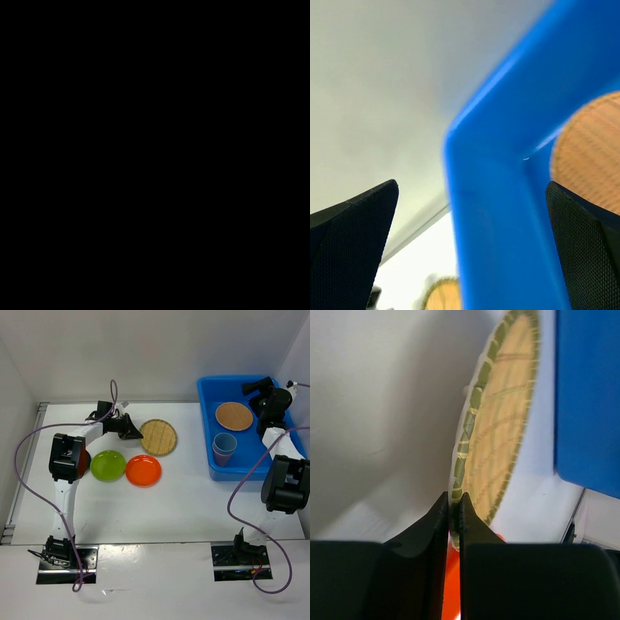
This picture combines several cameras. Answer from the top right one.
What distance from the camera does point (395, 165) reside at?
49.7 cm

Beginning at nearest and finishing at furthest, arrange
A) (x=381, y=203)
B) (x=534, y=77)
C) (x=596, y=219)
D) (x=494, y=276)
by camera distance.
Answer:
(x=596, y=219)
(x=381, y=203)
(x=494, y=276)
(x=534, y=77)

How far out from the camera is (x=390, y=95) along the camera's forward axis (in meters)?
0.366

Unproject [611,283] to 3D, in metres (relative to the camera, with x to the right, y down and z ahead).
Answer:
(0.043, 0.038, 0.071)

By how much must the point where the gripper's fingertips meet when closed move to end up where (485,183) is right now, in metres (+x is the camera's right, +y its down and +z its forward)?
(0.028, 0.025, 0.227)

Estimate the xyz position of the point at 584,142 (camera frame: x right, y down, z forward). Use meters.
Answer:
(0.166, -0.017, 0.340)

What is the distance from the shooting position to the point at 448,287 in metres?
0.512

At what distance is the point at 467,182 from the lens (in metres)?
0.361

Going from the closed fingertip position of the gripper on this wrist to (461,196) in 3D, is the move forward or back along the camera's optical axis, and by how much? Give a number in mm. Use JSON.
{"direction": "forward", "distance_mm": 192}

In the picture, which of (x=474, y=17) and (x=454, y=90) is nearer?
(x=474, y=17)

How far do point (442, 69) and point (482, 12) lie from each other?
0.291 ft

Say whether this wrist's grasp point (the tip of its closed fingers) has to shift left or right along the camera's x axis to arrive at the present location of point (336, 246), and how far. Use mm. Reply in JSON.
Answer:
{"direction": "left", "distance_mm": 48}

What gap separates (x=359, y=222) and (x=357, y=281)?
24 mm

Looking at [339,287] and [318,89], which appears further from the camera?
[318,89]

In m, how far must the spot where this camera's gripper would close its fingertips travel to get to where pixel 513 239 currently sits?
0.224

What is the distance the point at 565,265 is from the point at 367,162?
1.416 ft

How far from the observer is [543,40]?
0.296 metres

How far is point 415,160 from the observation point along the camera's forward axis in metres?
0.493

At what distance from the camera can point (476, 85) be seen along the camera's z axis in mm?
373

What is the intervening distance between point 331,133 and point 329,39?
16.0 cm

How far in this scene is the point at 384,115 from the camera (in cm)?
39.4

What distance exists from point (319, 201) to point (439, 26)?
46.2 centimetres

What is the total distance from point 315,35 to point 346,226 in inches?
10.91

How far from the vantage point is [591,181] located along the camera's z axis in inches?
12.45

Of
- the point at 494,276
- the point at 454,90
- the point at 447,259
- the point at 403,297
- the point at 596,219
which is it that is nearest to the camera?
the point at 596,219

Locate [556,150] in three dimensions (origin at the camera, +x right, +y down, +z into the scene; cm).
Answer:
(13.8, -0.7, 37.3)

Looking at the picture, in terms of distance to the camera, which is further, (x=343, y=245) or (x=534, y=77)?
(x=534, y=77)
